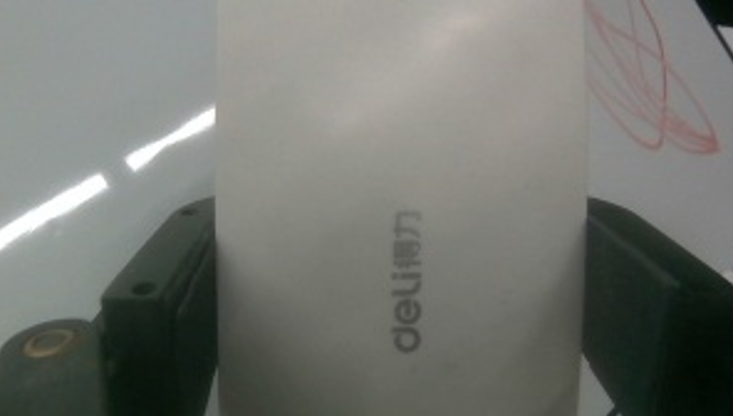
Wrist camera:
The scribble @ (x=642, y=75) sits 0.252 m from the camera.
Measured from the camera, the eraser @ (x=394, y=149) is 0.084 m away.
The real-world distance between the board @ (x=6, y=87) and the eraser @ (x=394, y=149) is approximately 0.133 m.
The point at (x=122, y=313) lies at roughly 0.065 m from the camera.
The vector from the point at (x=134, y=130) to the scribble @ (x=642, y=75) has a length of 0.221 m.
